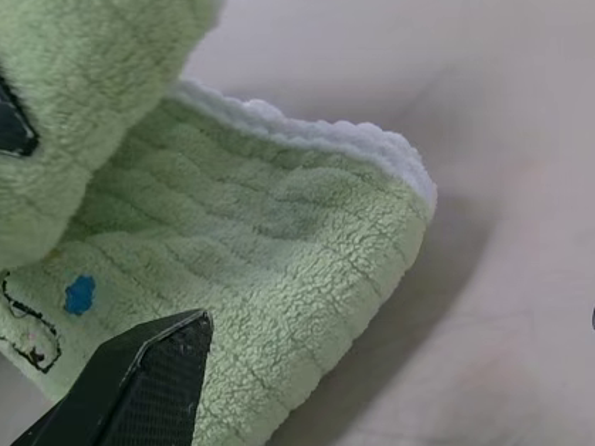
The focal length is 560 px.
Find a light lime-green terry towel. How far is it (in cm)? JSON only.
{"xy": [283, 225], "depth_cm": 15.3}
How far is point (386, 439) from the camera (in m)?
0.136
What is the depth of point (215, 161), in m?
0.171
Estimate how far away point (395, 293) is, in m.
0.162
